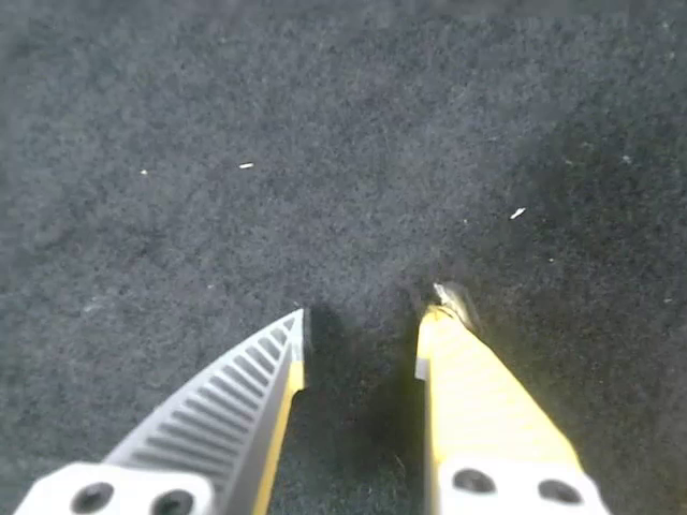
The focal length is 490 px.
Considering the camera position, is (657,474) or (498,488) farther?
(657,474)

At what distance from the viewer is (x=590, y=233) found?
12.6 cm

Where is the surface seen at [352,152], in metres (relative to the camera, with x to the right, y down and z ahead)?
(0.005, -0.024, 0.118)

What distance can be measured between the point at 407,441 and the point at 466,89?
92 mm

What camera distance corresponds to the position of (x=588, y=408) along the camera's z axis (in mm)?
135

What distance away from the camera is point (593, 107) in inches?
4.73

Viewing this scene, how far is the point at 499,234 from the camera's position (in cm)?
12.4

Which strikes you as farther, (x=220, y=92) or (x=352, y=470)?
(x=352, y=470)

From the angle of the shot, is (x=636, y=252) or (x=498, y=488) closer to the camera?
(x=498, y=488)

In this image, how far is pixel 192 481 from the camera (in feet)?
0.231

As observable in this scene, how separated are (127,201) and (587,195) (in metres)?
0.114

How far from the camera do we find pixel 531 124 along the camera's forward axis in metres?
0.120

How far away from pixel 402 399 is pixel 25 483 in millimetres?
102

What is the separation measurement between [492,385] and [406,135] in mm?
60

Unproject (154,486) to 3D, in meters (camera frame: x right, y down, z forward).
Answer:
(-0.025, 0.033, 0.069)

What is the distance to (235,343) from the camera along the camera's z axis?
0.125 m

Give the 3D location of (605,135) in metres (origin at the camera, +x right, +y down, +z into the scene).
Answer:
(0.068, -0.029, 0.122)

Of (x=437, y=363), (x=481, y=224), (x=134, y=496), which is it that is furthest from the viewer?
(x=481, y=224)

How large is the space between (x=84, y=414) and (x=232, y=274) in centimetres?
5.3

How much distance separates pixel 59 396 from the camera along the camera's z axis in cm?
12.5

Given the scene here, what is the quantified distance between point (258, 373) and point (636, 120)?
4.30 inches

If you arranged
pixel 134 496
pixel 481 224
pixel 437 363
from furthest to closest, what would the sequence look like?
pixel 481 224 → pixel 437 363 → pixel 134 496

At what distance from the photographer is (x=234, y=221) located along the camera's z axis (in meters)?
0.120
